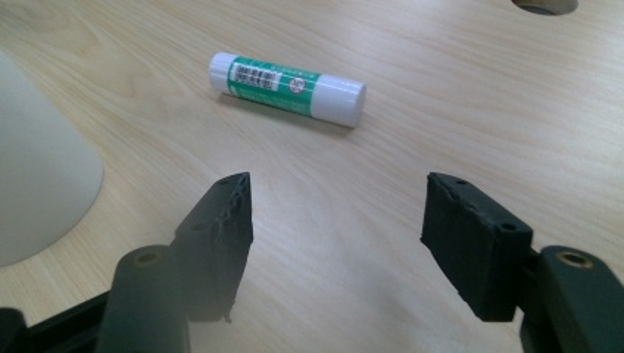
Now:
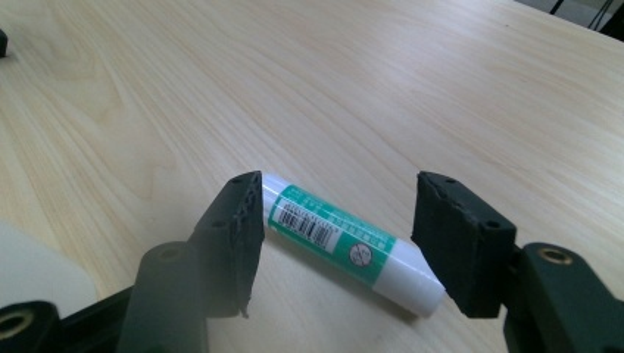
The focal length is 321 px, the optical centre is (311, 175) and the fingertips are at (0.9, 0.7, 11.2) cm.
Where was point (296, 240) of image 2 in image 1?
[252, 93]
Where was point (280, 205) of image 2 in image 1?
[233, 69]
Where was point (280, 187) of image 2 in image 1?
[231, 57]
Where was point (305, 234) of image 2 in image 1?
[255, 82]
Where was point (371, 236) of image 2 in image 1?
[303, 75]
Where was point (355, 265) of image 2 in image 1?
[293, 93]
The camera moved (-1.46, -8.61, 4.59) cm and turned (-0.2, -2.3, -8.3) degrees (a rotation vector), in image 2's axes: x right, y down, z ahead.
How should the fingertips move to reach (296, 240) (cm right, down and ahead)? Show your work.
Match in image 1: (252, 93)
Lens distortion: small
With the camera's turn undone = (252, 93) rotated by (0.2, 2.3, 8.3) degrees = (278, 86)
Shift in y = 86 - 240 = -154 px
Pixels from centre = 86 - 175 = -89 px
Depth = (focal length · move down - pixels from centre · move ahead) / shift = (321 · (-8.61) - (-89) · 4.59) / (-154) = (-2763.81 - (-408.51)) / (-154) = -2355.3 / (-154) = 15.3 cm
Right of the camera = (x - centre x) · depth / focal length = (296 - 311) · 15.3 / 321 = -0.7 cm
Down from the camera = (y - centre y) · depth / focal length = (240 - 175) · 15.3 / 321 = 3.1 cm
Offset = (right, down, depth) - fingertips = (-0.7, 3.1, 15.3) - (0.9, 0.7, 11.2) = (-1.6, 2.4, 4.1) cm
Would the fingertips close on that exact spot? no
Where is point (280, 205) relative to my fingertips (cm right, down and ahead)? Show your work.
Match in image 1: (233, 69)
Lens distortion: small
With the camera's turn undone = (233, 69) rotated by (0.2, 2.3, 8.3) degrees = (262, 59)
Shift in y = 59 - 205 = -146 px
Pixels from centre = 59 - 175 = -116 px
Depth = (focal length · move down - pixels from centre · move ahead) / shift = (321 · (-8.61) - (-116) · 4.59) / (-146) = (-2763.81 - (-532.44)) / (-146) = -2231.37 / (-146) = 15.3 cm
Right of the camera = (x - centre x) · depth / focal length = (280 - 311) · 15.3 / 321 = -1.5 cm
Down from the camera = (y - centre y) · depth / focal length = (205 - 175) · 15.3 / 321 = 1.4 cm
Offset = (right, down, depth) - fingertips = (-1.5, 1.4, 15.3) - (0.9, 0.7, 11.2) = (-2.4, 0.7, 4.1) cm
Would the fingertips close on that exact spot? no
